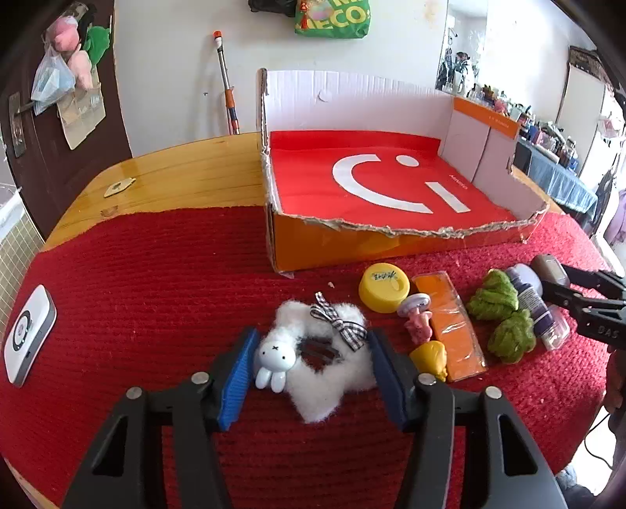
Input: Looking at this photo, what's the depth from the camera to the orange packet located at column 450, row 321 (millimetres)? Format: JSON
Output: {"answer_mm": 123}
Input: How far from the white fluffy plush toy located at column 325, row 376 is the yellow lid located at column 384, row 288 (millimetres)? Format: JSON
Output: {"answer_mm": 59}
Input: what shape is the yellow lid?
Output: it's round, like a short disc.
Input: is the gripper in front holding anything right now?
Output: it doesn't look like it's gripping anything, its jaws are open on either side of the fluffy white thing.
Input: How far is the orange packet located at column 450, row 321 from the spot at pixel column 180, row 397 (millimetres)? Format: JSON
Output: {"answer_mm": 139}
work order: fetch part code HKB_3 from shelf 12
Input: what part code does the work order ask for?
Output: HKB_3
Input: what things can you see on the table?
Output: there's an open cardboard box, a fluffy white item with a bow, a yellow lid, an orange packet, some green bundles, a small bottle and a white device, among other things.
